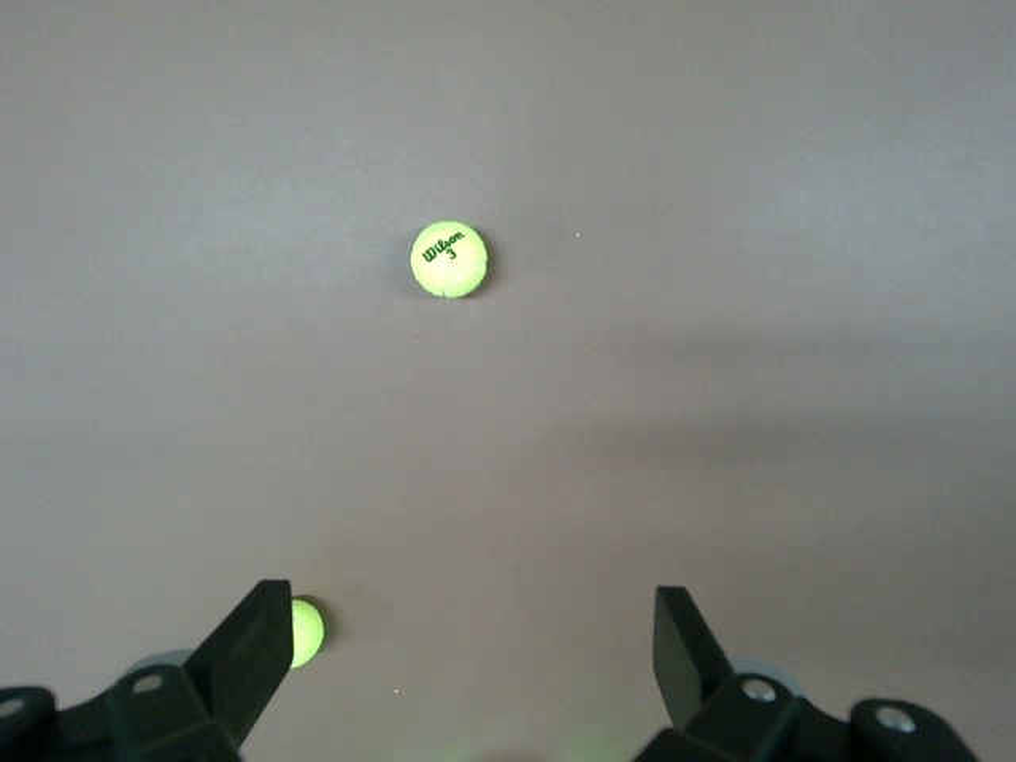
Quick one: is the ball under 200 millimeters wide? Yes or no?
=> yes
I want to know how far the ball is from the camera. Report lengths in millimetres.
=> 537 millimeters
